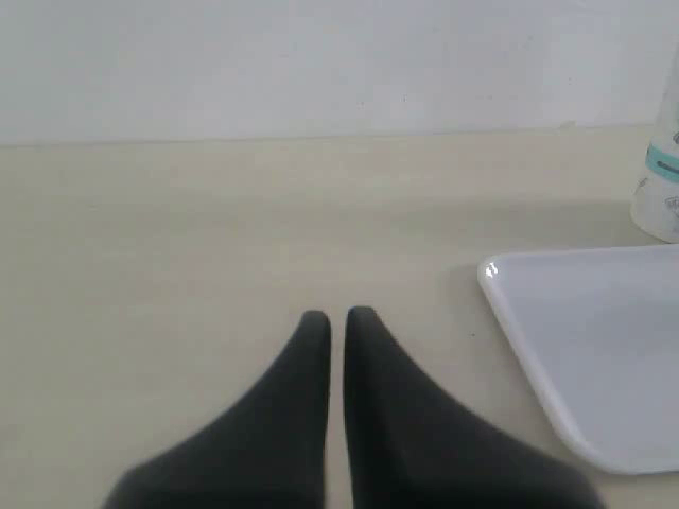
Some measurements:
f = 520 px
the point at 64,390 observed depth = 0.33 m
the point at 156,195 observed depth = 0.54 m
the point at 425,327 observed depth = 0.37 m
the point at 121,99 observed depth = 0.62 m
the point at 591,99 observed depth = 0.65 m
the point at 40,158 observed depth = 0.61 m
